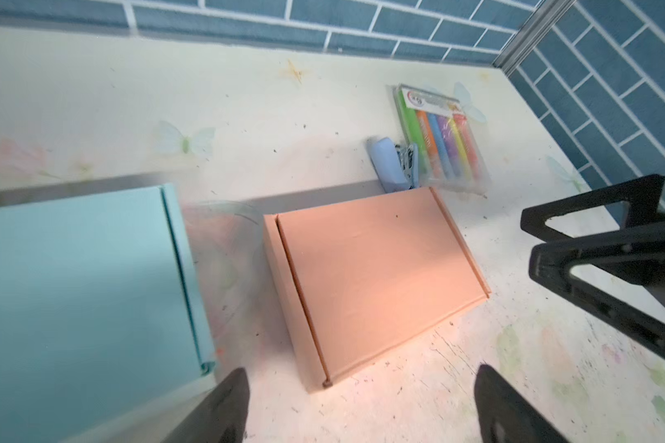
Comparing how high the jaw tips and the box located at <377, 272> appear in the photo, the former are lower.
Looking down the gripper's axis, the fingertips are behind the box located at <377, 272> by 0.10 meters.
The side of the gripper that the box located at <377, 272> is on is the right.
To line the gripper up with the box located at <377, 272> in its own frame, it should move 0.01 meters to the right and 0.03 meters down.
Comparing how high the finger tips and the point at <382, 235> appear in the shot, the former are lower.
